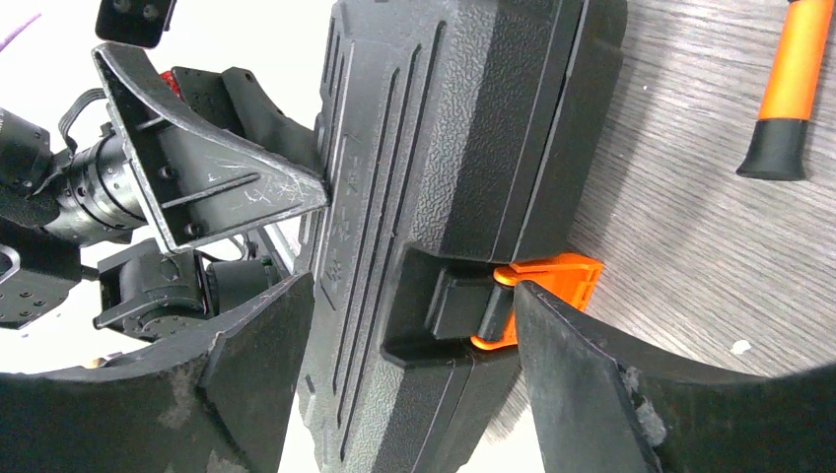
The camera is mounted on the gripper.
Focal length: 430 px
The TCP must translate sideways to align with the orange-black screwdriver at (776, 148), by 4.1 inches to the right.
Straight-line range from the fingertips to the orange latch at (567, 273): 2.4 inches.
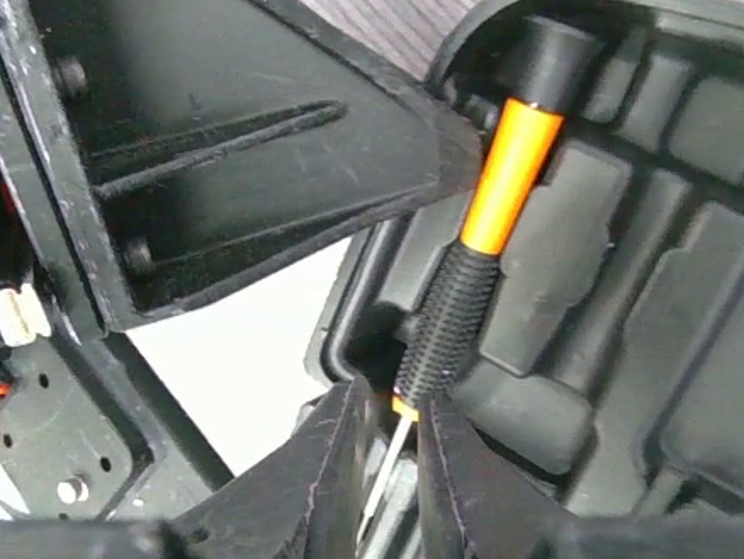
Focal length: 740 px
The TCP must translate sideways to align with the ribbed grip at (461, 289), by 0.6 inches to the right.
Straight-line range from the fingertips to the screwdriver at (556, 51): 3.0 inches.
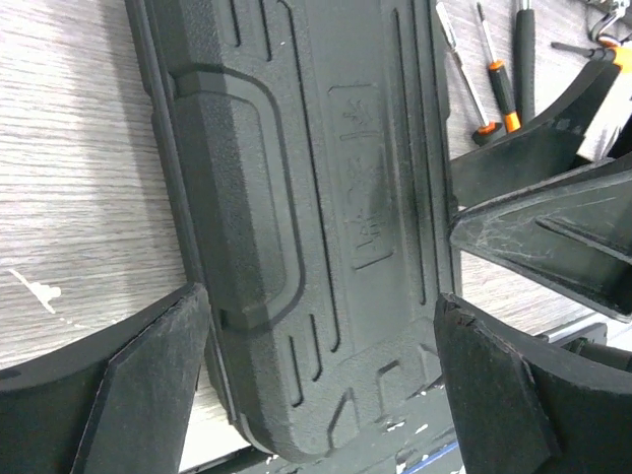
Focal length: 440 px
The TCP must translate sideways to align with the smaller screwdriver at (499, 78), by 5.7 inches to the right.
